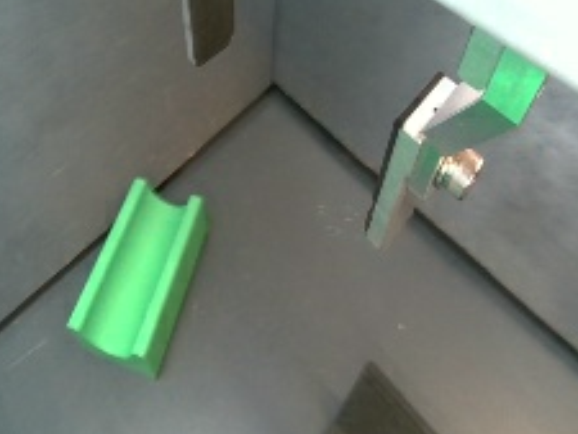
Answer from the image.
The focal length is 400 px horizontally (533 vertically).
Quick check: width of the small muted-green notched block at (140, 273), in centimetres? 6.5 cm.
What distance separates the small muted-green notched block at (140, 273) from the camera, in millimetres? 304 mm.
